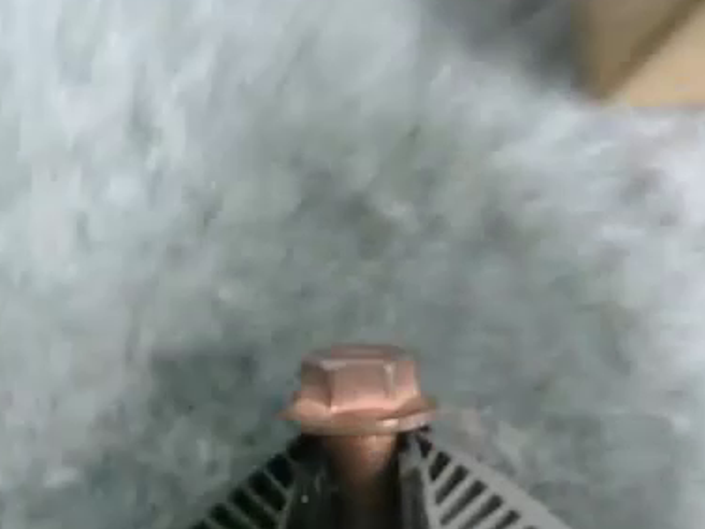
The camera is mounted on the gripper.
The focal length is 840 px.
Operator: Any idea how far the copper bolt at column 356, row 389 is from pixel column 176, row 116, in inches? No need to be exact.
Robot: Roughly 3 inches in a straight line.
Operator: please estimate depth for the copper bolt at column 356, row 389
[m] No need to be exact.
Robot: The camera is 0.12 metres from the copper bolt at column 356, row 389.
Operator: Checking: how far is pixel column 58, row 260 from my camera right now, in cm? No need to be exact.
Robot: Maybe 15 centimetres.
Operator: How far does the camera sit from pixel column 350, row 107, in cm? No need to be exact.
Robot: Estimated at 17 centimetres.
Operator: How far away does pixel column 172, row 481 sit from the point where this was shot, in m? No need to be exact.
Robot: Looks like 0.14 metres.
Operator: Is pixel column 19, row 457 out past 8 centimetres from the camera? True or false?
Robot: true
